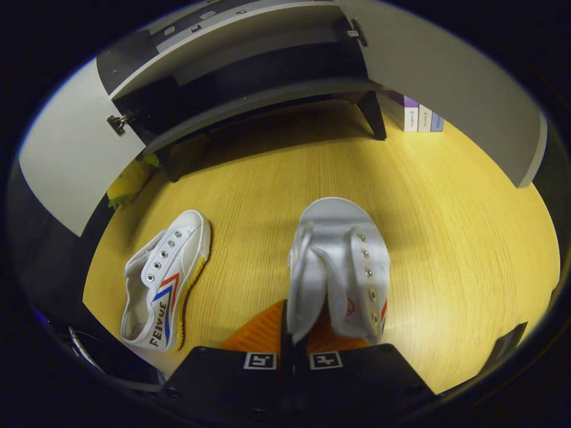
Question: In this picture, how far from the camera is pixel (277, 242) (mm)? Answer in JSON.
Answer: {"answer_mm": 215}

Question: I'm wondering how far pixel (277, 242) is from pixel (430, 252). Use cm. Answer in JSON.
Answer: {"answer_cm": 17.3}

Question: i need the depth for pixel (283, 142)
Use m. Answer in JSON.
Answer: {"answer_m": 0.352}

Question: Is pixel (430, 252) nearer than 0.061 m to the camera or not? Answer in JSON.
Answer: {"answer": false}

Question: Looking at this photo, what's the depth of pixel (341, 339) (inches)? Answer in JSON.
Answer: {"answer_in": 3.2}

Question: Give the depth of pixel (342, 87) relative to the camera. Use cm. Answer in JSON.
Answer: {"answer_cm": 19.4}

